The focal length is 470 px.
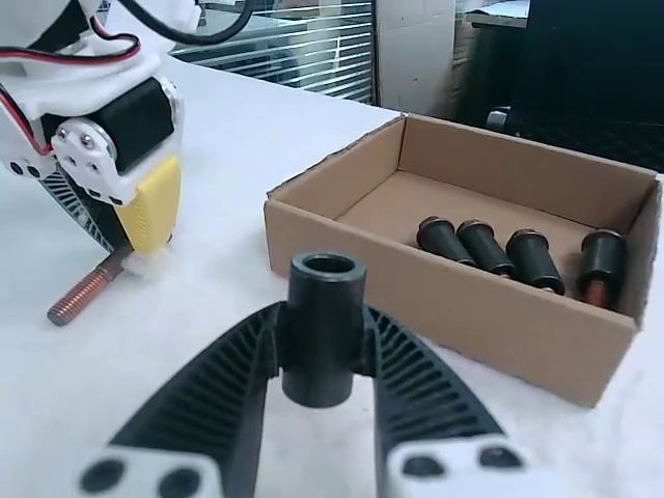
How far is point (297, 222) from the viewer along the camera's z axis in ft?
0.658

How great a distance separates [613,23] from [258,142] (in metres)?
0.474

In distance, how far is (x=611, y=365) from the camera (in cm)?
15.5

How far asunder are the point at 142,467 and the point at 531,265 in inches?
7.29

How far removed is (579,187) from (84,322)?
0.880 feet

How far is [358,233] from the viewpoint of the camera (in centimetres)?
18.6

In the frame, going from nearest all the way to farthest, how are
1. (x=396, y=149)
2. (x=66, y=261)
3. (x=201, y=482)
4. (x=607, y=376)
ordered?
(x=201, y=482) < (x=607, y=376) < (x=66, y=261) < (x=396, y=149)

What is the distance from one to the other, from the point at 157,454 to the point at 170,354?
0.119 m

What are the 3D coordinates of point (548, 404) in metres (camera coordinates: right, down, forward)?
(0.075, 0.057, 0.172)

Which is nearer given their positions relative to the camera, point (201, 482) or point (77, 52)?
point (201, 482)

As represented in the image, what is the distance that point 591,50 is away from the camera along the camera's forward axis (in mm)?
593

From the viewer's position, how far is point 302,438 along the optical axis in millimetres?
158

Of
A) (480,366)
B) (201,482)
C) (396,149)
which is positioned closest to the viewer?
(201,482)

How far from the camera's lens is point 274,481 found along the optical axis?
0.146 meters

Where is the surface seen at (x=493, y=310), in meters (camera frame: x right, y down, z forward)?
(0.054, 0.022, 0.170)

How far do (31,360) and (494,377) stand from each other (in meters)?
0.181

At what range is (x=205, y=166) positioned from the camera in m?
0.340

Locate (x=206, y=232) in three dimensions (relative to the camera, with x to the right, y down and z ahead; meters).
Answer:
(-0.078, -0.009, 0.265)

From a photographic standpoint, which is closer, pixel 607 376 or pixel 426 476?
pixel 426 476

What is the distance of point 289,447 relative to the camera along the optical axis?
0.510 ft

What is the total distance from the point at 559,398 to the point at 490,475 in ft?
0.390

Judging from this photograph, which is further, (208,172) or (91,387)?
(208,172)

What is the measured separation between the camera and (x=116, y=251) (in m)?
0.216
